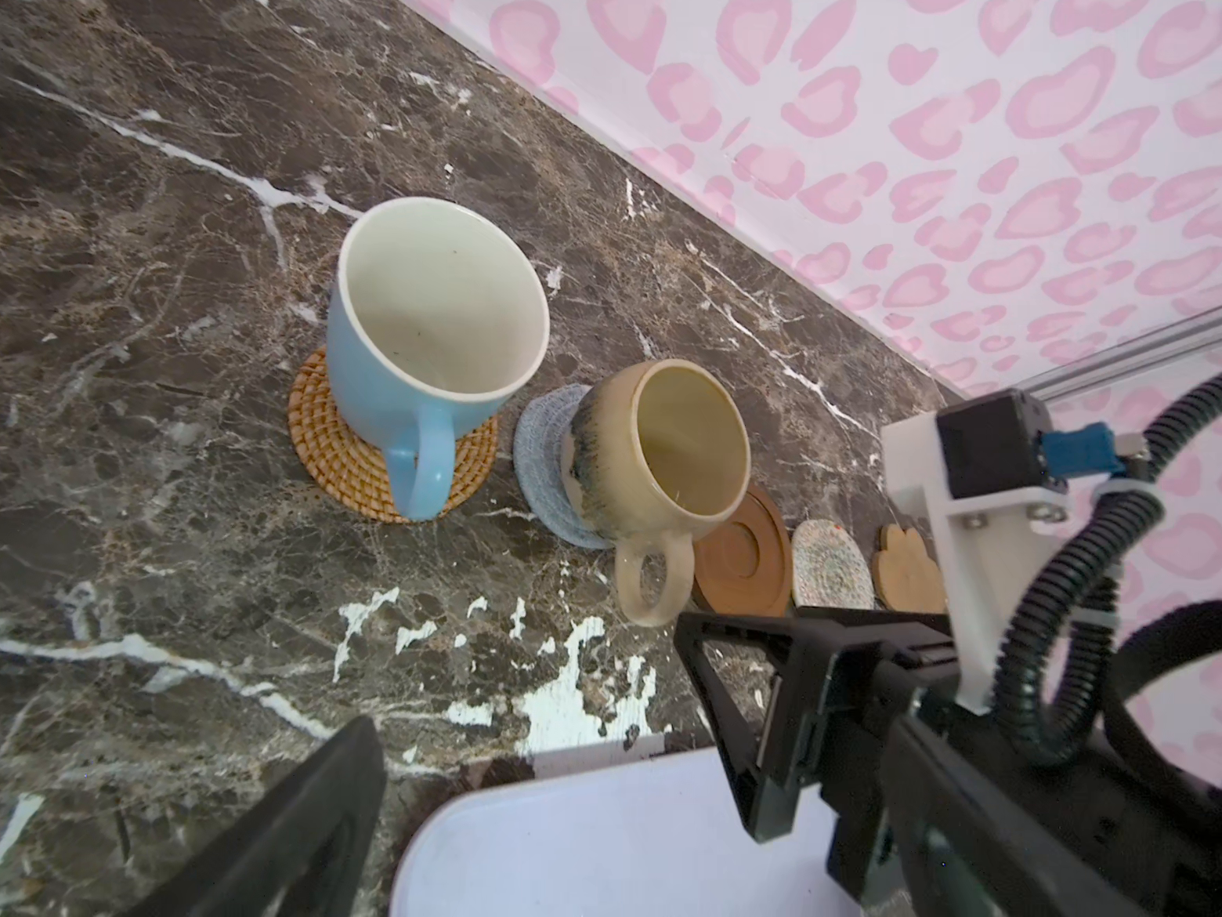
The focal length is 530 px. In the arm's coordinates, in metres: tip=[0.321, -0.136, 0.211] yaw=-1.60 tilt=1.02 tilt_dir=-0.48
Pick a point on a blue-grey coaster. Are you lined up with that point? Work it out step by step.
Blue-grey coaster: pixel (546, 418)
Going straight down, the gripper lands at: (373, 717)
Offset right in the image ~ 0.075 m
Offset up in the image ~ 0.161 m
Image right, in the arm's axes = (cos(yaw), sin(yaw)) = (cos(-1.60), sin(-1.60)) = (-0.029, -1.000)
Image up, in the arm's axes = (-sin(yaw), cos(yaw)) = (1.000, -0.029)
Move = offset right * image right + offset up * image up = 0.075 * (-0.029, -1.000) + 0.161 * (1.000, -0.029) = (0.159, -0.080) m
New position = tip + move = (0.321, -0.136) + (0.159, -0.080) = (0.480, -0.216) m
Length of the move = sqrt(0.159**2 + (-0.080)**2) = 0.178 m
Lined up (within 0.02 m)? 0.178 >= 0.02, so no
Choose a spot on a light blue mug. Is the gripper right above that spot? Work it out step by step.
Light blue mug: pixel (457, 307)
Going straight down, the gripper lands at: (373, 717)
Offset right in the image ~ -0.004 m
Offset up in the image ~ 0.174 m
Image right, in the arm's axes = (cos(yaw), sin(yaw)) = (cos(-1.60), sin(-1.60)) = (-0.029, -1.000)
Image up, in the arm's axes = (-sin(yaw), cos(yaw)) = (1.000, -0.029)
Move = offset right * image right + offset up * image up = -0.004 * (-0.029, -1.000) + 0.174 * (1.000, -0.029) = (0.174, -0.001) m
New position = tip + move = (0.321, -0.136) + (0.174, -0.001) = (0.495, -0.137) m
Length of the move = sqrt(0.174**2 + (-0.001)**2) = 0.174 m
Lined up (within 0.02 m)? 0.174 >= 0.02, so no
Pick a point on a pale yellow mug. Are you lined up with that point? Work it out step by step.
Pale yellow mug: pixel (660, 405)
Going straight down, the gripper lands at: (373, 717)
Offset right in the image ~ 0.121 m
Offset up in the image ~ 0.159 m
Image right, in the arm's axes = (cos(yaw), sin(yaw)) = (cos(-1.60), sin(-1.60)) = (-0.029, -1.000)
Image up, in the arm's axes = (-sin(yaw), cos(yaw)) = (1.000, -0.029)
Move = offset right * image right + offset up * image up = 0.121 * (-0.029, -1.000) + 0.159 * (1.000, -0.029) = (0.155, -0.126) m
New position = tip + move = (0.321, -0.136) + (0.155, -0.126) = (0.476, -0.262) m
Length of the move = sqrt(0.155**2 + (-0.126)**2) = 0.200 m
Lined up (within 0.02 m)? 0.200 >= 0.02, so no
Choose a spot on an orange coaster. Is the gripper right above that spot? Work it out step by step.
Orange coaster: pixel (347, 468)
Going straight down, the gripper lands at: (373, 717)
Offset right in the image ~ -0.032 m
Offset up in the image ~ 0.107 m
Image right, in the arm's axes = (cos(yaw), sin(yaw)) = (cos(-1.60), sin(-1.60)) = (-0.029, -1.000)
Image up, in the arm's axes = (-sin(yaw), cos(yaw)) = (1.000, -0.029)
Move = offset right * image right + offset up * image up = -0.032 * (-0.029, -1.000) + 0.107 * (1.000, -0.029) = (0.108, 0.029) m
New position = tip + move = (0.321, -0.136) + (0.108, 0.029) = (0.429, -0.107) m
Length of the move = sqrt(0.108**2 + 0.029**2) = 0.112 m
Lined up (within 0.02 m)? 0.112 >= 0.02, so no
